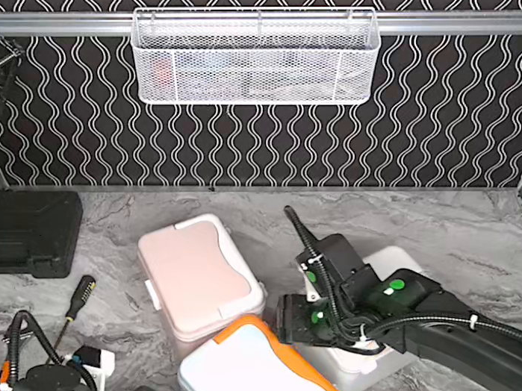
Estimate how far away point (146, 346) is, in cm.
99.3
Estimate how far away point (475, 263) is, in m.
1.111
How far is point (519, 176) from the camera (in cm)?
124.9
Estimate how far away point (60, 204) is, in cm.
112.9
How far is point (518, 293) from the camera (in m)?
1.066
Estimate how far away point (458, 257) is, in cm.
111.8
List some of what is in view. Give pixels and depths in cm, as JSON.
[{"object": "black plastic tool case", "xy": [40, 230], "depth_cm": 109.3}]
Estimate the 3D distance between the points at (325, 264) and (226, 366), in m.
0.249
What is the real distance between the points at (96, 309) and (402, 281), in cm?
62.3
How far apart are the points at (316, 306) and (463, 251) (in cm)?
54.2
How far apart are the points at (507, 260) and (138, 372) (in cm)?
74.8
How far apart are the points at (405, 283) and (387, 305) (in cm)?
3.6
